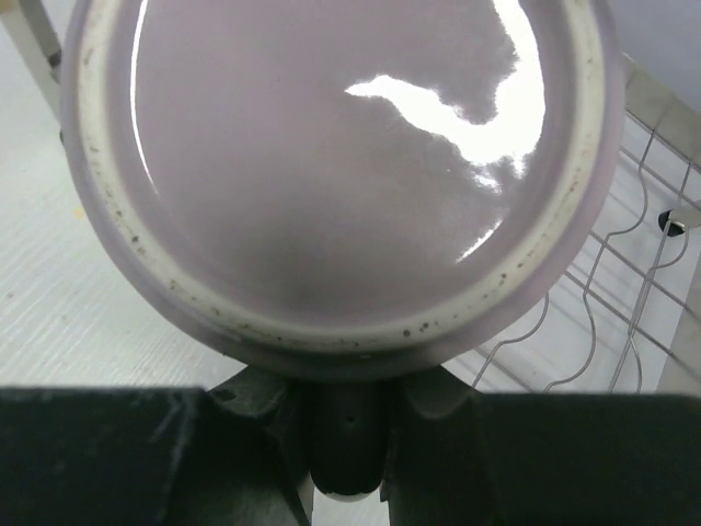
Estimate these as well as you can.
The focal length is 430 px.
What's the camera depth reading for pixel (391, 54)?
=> 7.8 cm.
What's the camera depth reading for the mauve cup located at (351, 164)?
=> 7.8 cm.
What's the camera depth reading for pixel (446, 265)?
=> 7.7 cm.
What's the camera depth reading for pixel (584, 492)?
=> 3.0 cm.
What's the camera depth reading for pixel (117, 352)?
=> 23.1 cm.
